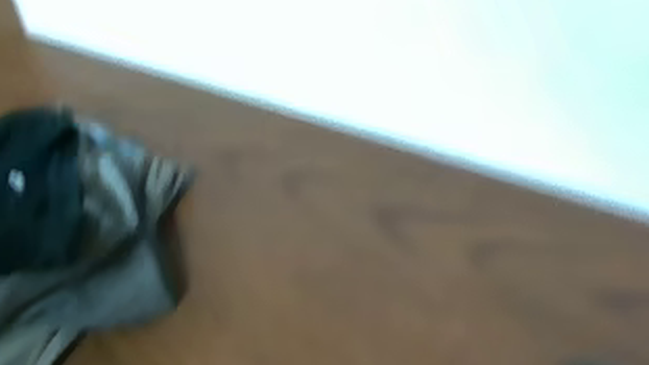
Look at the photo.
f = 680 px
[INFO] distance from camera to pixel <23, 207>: 53.8 centimeters
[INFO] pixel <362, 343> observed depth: 53.3 centimeters
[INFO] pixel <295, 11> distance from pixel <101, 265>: 32.6 centimeters
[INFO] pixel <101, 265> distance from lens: 55.4 centimeters
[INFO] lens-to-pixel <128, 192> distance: 61.2 centimeters
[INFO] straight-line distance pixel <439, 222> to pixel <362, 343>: 15.0 centimeters
